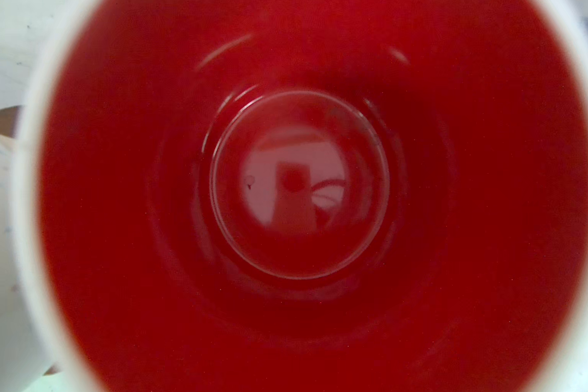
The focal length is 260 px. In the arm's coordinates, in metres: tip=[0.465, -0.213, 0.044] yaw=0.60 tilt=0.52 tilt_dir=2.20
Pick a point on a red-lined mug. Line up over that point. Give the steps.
Red-lined mug: pixel (298, 193)
Where the gripper would land: (289, 295)
Offset right in the picture ≈ 0.004 m
Offset up in the picture ≈ 0.045 m
Picture right, in the arm's axes = (cos(yaw), sin(yaw)) = (cos(0.60), sin(0.60)) = (0.825, 0.565)
Picture up, in the arm's axes = (-sin(yaw), cos(yaw)) = (-0.565, 0.825)
Move = offset right · picture right + offset up · picture up = 0.004 · (0.825, 0.565) + 0.045 · (-0.565, 0.825) = (-0.022, 0.039) m
New position = tip + move = (0.465, -0.213) + (-0.022, 0.039) = (0.443, -0.174) m
Length of the move = √((-0.022)² + 0.039²) = 0.045 m
Lined up to begin with (within 0.02 m)? 0.045 ≥ 0.02, so no
